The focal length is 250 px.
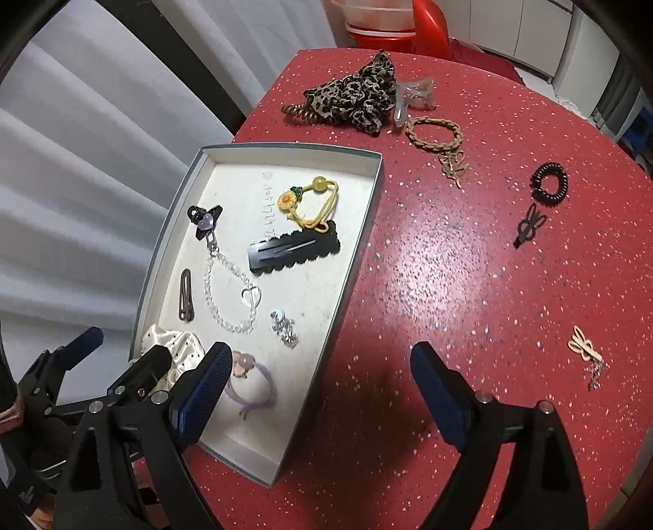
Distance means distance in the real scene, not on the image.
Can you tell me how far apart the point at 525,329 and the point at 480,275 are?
0.063 metres

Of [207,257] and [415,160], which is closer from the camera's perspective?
[415,160]

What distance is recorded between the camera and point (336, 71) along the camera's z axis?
0.868ft

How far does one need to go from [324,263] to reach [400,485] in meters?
0.212

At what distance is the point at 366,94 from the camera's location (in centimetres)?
20.4

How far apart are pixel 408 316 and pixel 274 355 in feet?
0.377

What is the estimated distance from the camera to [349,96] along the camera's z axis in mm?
201

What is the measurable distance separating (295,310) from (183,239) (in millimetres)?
166

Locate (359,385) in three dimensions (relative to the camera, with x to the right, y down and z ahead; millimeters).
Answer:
(33, 85, 186)

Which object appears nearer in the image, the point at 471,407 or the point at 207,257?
the point at 471,407

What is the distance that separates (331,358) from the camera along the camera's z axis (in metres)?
0.197

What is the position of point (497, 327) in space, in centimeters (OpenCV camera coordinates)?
(14.3, 3.9, 16.2)

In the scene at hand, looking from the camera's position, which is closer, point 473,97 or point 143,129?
point 473,97

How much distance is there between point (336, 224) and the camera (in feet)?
0.699

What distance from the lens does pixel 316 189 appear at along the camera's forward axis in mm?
217

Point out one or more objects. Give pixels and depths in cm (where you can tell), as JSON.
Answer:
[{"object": "black coil hair tie", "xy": [549, 182]}, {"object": "pink clip", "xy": [584, 347]}, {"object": "yellow hair tie", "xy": [310, 202]}, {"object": "black scalloped snap clip", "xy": [295, 251], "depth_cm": 21.1}, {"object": "small black clip", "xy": [529, 226], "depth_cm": 16.3}, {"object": "braided tan hair tie", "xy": [435, 135]}]

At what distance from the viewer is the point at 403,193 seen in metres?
0.205

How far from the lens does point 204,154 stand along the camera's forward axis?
248 millimetres
